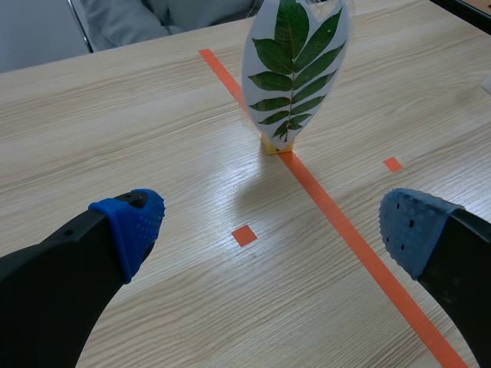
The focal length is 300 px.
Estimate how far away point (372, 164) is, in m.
0.38
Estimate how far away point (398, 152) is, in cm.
39.5
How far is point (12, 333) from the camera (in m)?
0.06
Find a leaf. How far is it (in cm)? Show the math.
Position in the image: (292, 18)
Edges: (275, 27), (308, 31)
Span in pixels = sqrt((308 - 275)^2 + (31 - 27)^2) = 33 px
Physical span ≈ 2.7 cm
Distance = focal length * physical span / span in pixels = 300 * 2.7 / 33 = 24.5 cm
